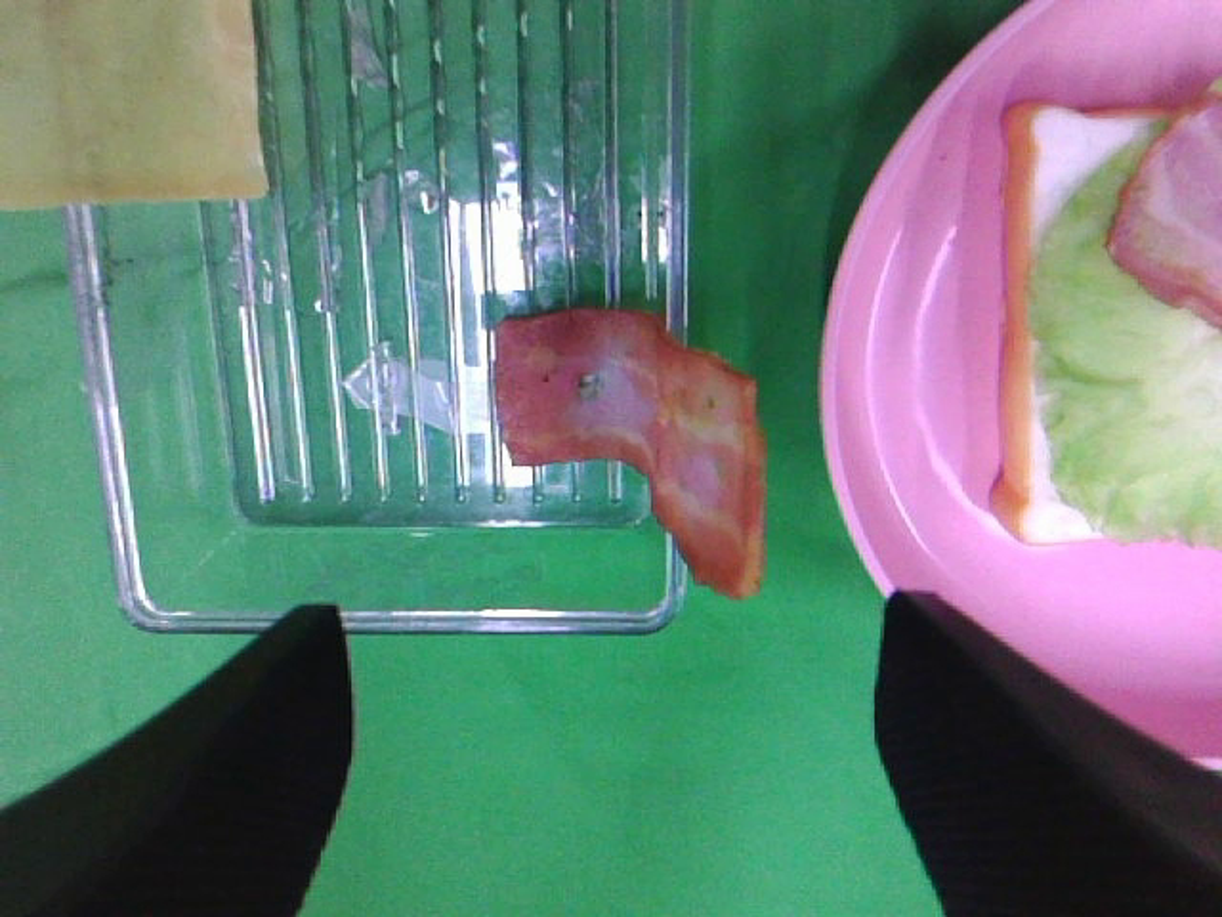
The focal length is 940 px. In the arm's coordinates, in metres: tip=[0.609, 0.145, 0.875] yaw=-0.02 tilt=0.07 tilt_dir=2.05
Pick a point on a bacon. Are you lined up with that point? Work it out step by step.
Bacon: at (596, 383)
Where the gripper would land: (615, 383)
Offset right in the picture ≈ -0.005 m
Offset up in the picture ≈ -0.001 m
Picture right, in the arm's axes = (cos(yaw), sin(yaw)) = (cos(-0.02), sin(-0.02)) = (1.000, -0.020)
Picture up, in the arm's axes = (-sin(yaw), cos(yaw)) = (0.020, 1.000)
Move = offset right · picture right + offset up · picture up = -0.005 · (1.000, -0.020) + (-0.001) · (0.020, 1.000) = (-0.005, -0.001) m
Target = tip + move = (0.609, 0.145) + (-0.005, -0.001) = (0.604, 0.144) m
Length of the move = √((-0.005)² + (-0.001)²) = 0.005 m
Lined up (within 0.02 m)? 0.005 < 0.02, so yes
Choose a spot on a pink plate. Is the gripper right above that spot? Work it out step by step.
Pink plate: at (1121, 621)
Where the gripper would land: (615, 383)
Offset right in the picture ≈ 0.140 m
Offset up in the picture ≈ -0.062 m
Picture right, in the arm's axes = (cos(yaw), sin(yaw)) = (cos(-0.02), sin(-0.02)) = (1.000, -0.020)
Picture up, in the arm's axes = (-sin(yaw), cos(yaw)) = (0.020, 1.000)
Move = offset right · picture right + offset up · picture up = 0.140 · (1.000, -0.020) + (-0.062) · (0.020, 1.000) = (0.139, -0.065) m
Target = tip + move = (0.609, 0.145) + (0.139, -0.065) = (0.748, 0.080) m
Length of the move = √(0.139² + (-0.065)²) = 0.153 m
Lined up (within 0.02 m)? 0.153 ≥ 0.02, so no
